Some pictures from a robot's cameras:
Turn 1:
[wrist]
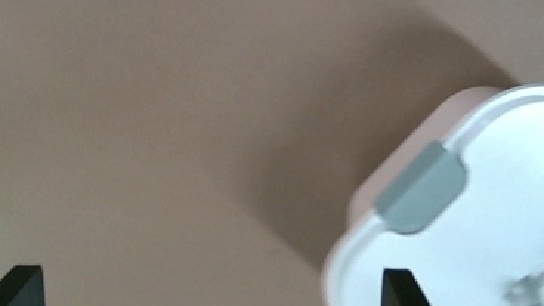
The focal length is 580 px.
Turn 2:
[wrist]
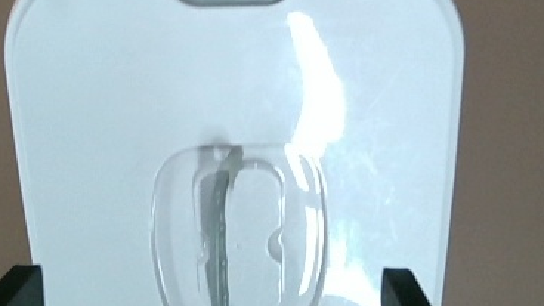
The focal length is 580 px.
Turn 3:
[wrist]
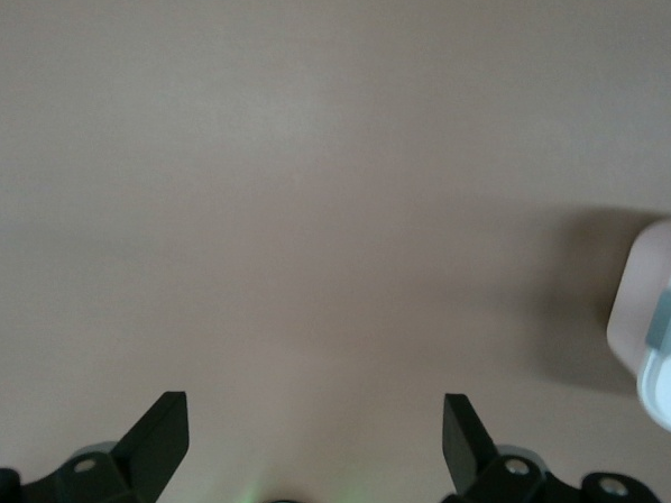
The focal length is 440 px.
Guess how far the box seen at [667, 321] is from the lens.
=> Estimated at 16.8 inches.
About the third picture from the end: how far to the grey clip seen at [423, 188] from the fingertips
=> About 9.8 inches.
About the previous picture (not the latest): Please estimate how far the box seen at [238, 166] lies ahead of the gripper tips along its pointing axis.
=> It's 5.7 inches.
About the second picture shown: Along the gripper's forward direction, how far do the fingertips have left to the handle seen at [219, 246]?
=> About 5.7 inches.
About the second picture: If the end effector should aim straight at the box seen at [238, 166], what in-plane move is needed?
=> Move the gripper 0.2 inches right and 0.2 inches up.
